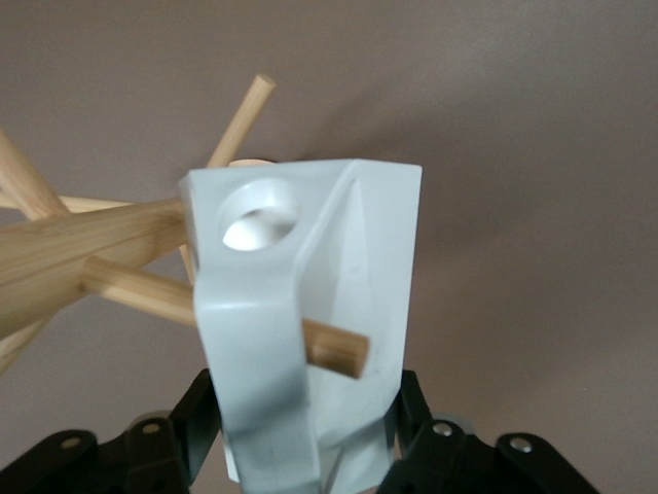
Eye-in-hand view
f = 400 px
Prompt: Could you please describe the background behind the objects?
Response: A plain brownish-grey surface

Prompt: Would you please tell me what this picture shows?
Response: A black two-sided gripper is at an angular white object with a round hollow, next to a wooden stand whose peg passes through the object.

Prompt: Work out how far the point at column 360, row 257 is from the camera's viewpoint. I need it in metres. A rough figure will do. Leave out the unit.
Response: 0.12

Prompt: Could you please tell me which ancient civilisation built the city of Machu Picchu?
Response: Machu Picchu was built by the Inca civilisation.

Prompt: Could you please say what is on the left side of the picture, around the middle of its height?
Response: It is a wooden post with several round pegs sticking out of it.

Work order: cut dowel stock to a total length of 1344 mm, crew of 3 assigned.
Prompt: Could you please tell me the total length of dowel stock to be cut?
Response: 1344 mm

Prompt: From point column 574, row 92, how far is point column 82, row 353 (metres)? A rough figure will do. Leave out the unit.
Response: 0.50

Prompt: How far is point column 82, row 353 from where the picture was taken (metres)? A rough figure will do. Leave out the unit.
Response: 0.37

